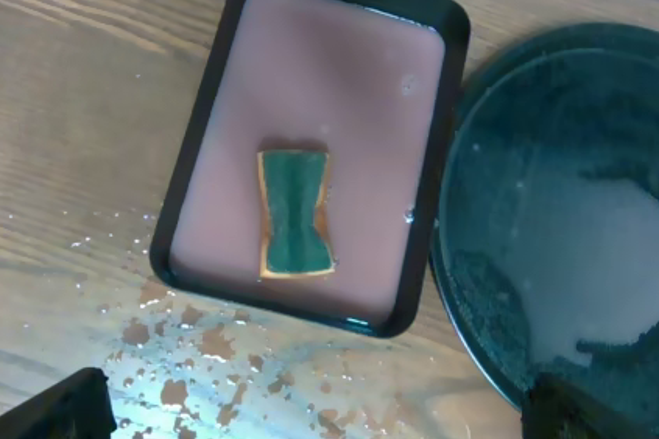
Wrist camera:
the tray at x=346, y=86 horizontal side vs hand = Right.
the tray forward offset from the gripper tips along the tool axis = 0.343 meters.
